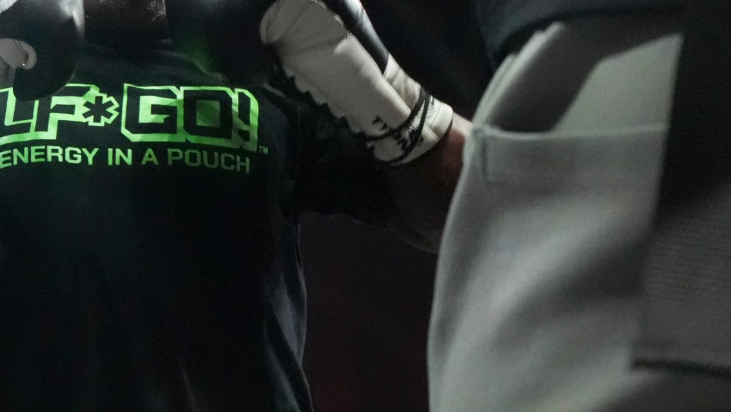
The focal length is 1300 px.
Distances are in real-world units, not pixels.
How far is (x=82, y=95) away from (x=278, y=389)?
45cm

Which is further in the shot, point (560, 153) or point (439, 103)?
point (439, 103)

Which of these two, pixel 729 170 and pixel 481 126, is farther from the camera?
pixel 481 126

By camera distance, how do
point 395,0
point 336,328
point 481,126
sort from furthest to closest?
point 336,328 > point 395,0 > point 481,126

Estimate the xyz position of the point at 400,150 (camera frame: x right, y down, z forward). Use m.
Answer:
(0.04, -0.07, 1.62)

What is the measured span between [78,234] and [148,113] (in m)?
0.18

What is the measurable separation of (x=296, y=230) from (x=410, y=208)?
16 cm

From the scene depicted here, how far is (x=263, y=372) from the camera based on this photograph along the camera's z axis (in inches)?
60.9

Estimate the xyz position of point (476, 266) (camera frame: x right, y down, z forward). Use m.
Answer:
(0.05, 0.03, 0.55)

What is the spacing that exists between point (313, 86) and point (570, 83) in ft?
3.34

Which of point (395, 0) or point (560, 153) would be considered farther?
point (395, 0)

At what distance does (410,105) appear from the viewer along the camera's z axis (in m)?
1.63

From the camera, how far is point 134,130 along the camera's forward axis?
161 cm

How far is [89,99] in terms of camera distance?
5.39 ft

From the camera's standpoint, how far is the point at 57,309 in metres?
1.52

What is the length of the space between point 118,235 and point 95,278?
2.4 inches

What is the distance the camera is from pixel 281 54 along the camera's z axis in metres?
1.50

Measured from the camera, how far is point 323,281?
18.9 feet

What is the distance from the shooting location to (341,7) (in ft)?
5.00

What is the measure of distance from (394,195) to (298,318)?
0.21m

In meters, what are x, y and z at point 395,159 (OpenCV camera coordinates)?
(0.04, -0.06, 1.63)

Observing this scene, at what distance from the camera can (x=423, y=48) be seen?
778mm

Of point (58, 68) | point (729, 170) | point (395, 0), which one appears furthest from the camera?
point (58, 68)
